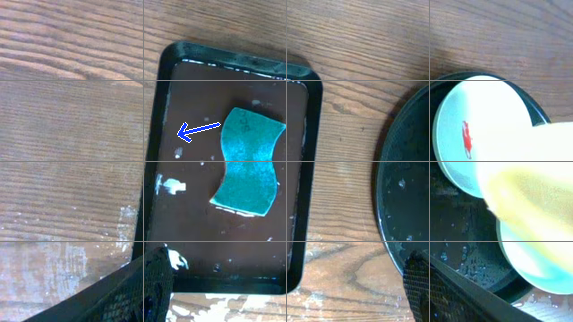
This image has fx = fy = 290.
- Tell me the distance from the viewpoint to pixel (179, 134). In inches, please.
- The camera is 13.7 inches from pixel (179, 134).
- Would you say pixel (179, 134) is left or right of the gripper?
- Going by the photo, left.
